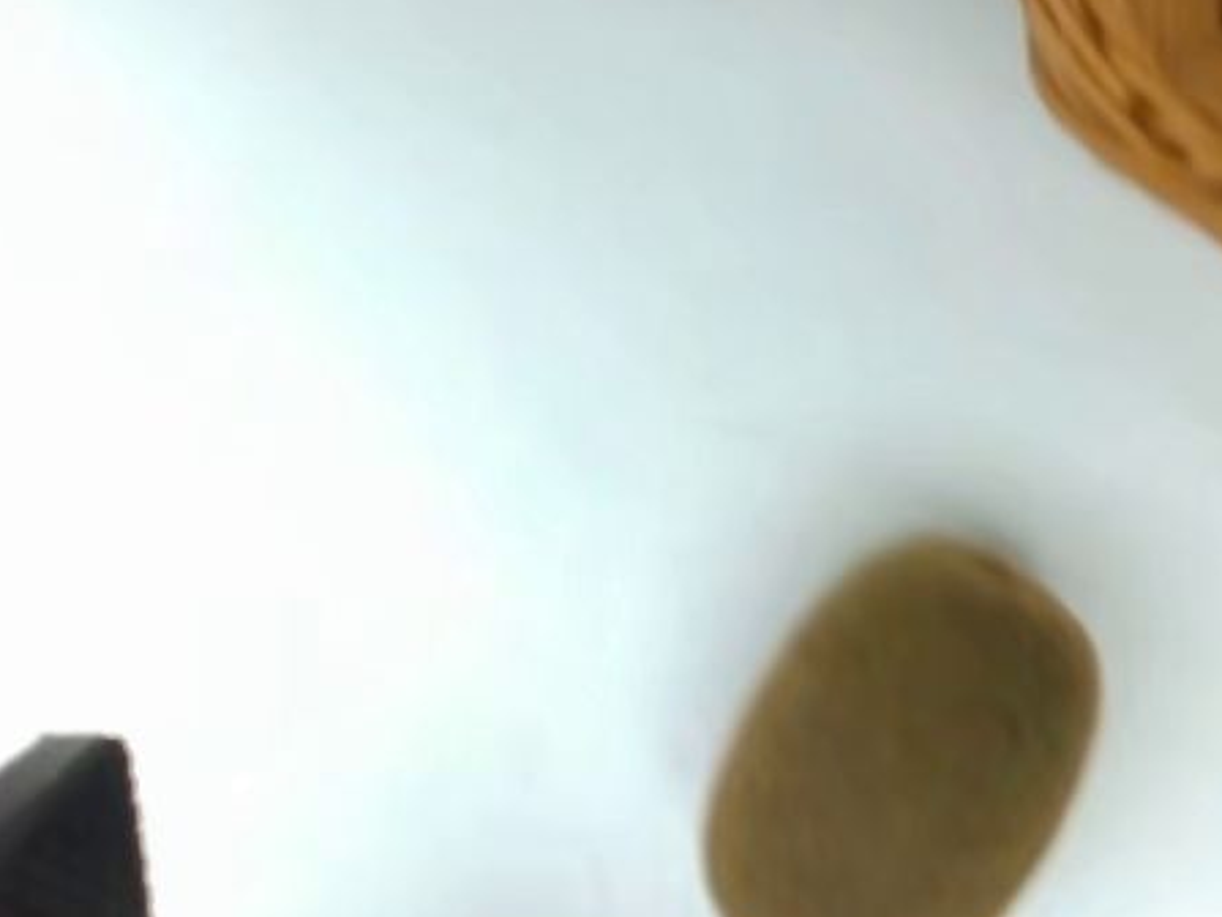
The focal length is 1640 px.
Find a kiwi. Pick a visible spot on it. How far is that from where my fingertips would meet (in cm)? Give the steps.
Where the fingertips would meet: at (727, 812), depth ≈ 12.0 cm
Kiwi: at (901, 762), depth ≈ 27.8 cm
Forward = object depth - fingertip depth = 27.8 - 12.0 = 15.8 cm
Right of the fingertips ≈ 3.6 cm
Down from the fingertips ≈ 3.2 cm
Total distance = √(forward² + right² + down²) = √(15.8² + 3.6² + 3.2²) = 16.5 cm
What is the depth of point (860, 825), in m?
0.280
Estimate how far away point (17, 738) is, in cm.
31.2
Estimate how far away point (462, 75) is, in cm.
30.5
